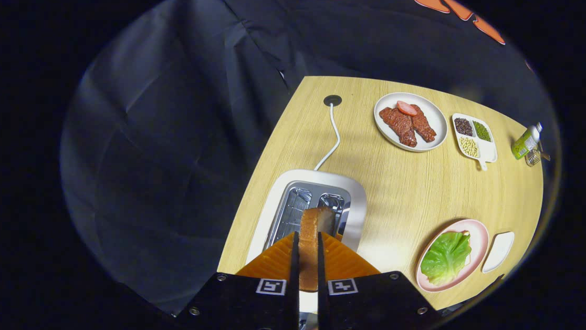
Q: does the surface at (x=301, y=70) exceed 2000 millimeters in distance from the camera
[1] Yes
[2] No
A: 2
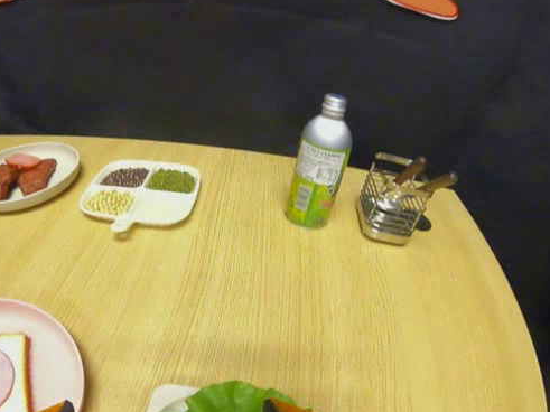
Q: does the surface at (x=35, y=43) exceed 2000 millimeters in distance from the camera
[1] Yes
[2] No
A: 2
